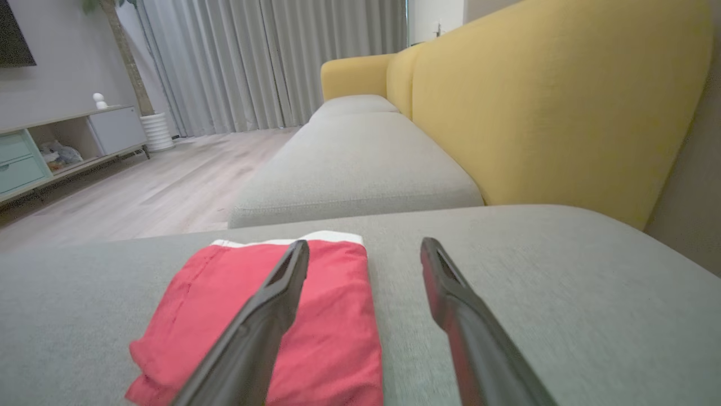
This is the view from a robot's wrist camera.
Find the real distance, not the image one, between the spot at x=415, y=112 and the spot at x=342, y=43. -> 7.5 ft
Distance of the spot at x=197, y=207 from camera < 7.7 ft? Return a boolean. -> True
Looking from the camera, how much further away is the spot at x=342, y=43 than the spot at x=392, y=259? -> 9.1 ft
